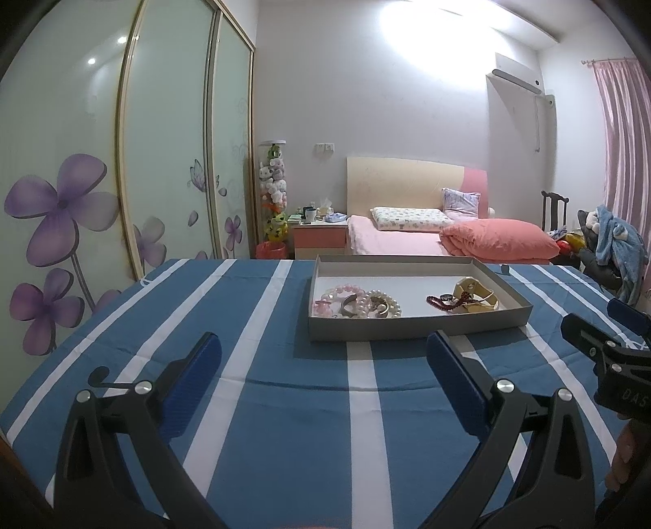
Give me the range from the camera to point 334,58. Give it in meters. Its depth is about 1.784 meters.
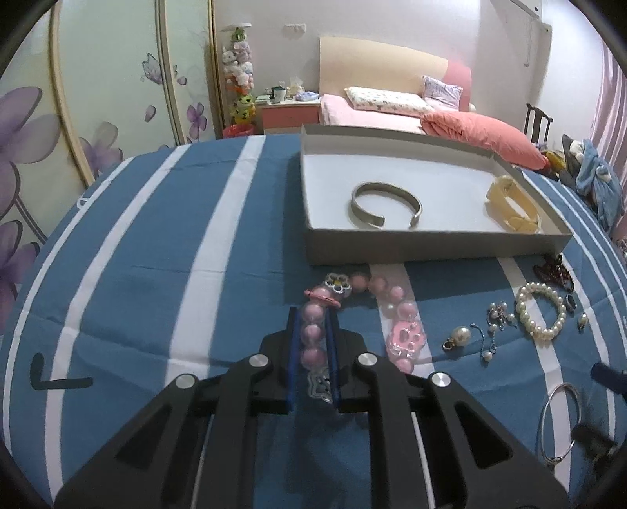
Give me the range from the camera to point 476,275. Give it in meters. Its depth is about 0.166 meters.
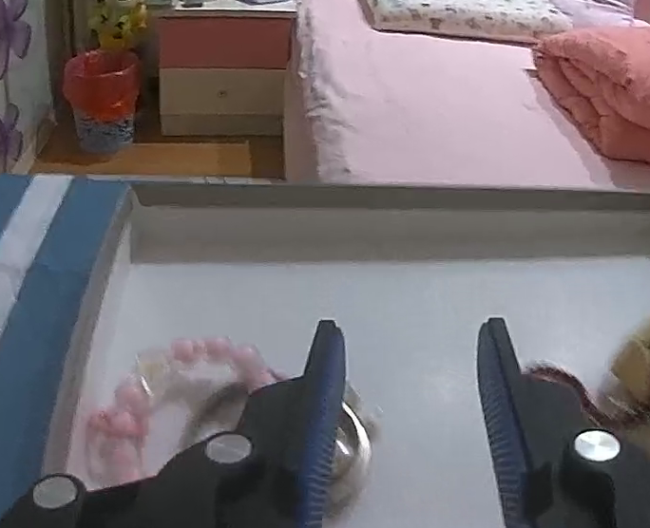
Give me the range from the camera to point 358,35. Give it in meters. Its depth is about 1.566 meters.
